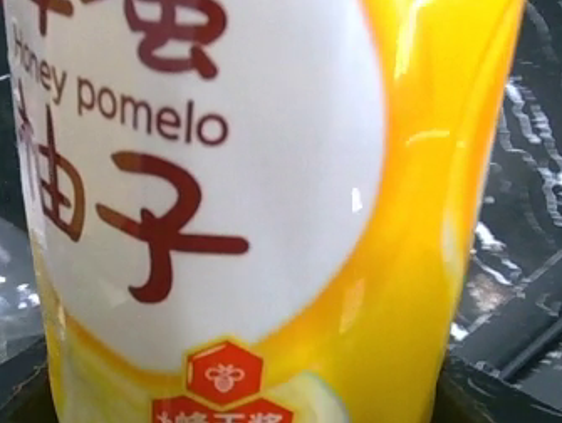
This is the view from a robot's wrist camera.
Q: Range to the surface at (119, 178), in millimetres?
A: approximately 66 mm
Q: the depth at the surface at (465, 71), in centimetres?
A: approximately 6.8 cm
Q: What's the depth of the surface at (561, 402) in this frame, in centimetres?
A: approximately 38.6 cm
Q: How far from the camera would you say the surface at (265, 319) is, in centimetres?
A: approximately 7.2 cm
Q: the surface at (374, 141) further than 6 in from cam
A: no
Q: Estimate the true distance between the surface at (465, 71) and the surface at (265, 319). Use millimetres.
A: approximately 33 mm
